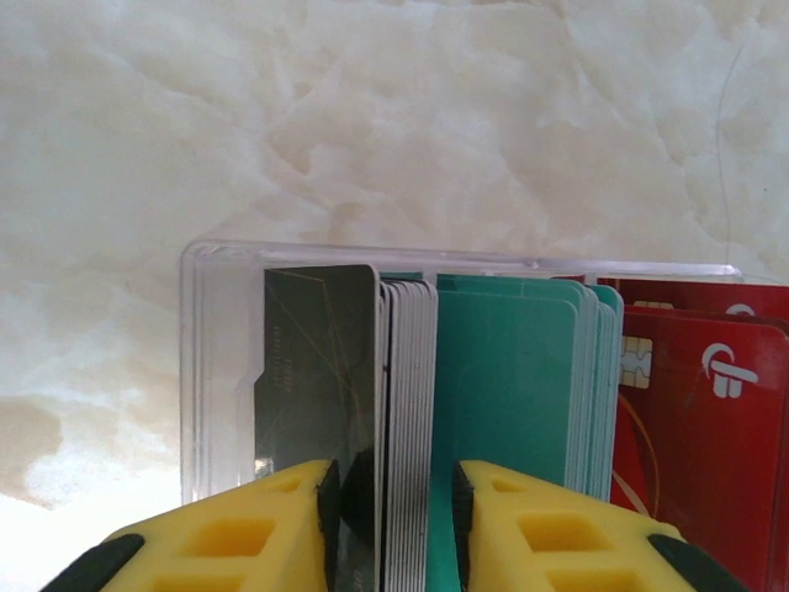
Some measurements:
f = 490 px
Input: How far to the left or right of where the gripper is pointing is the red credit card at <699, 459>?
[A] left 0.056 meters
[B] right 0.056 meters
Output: B
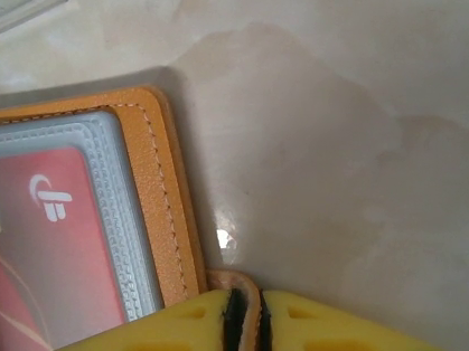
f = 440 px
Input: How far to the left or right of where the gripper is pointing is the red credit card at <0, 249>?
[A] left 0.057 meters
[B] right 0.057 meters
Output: A
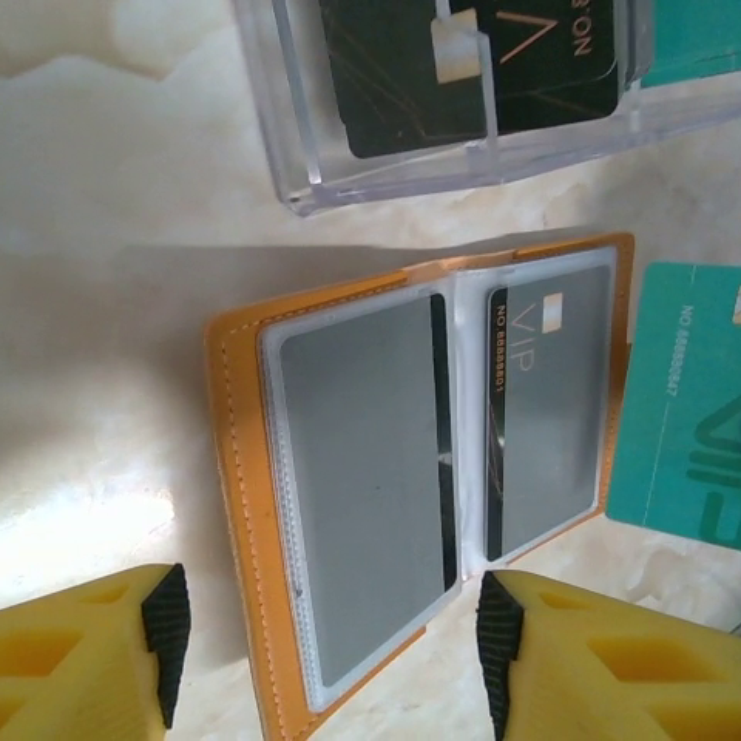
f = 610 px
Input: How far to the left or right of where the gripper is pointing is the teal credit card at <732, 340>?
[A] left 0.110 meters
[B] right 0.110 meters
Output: B
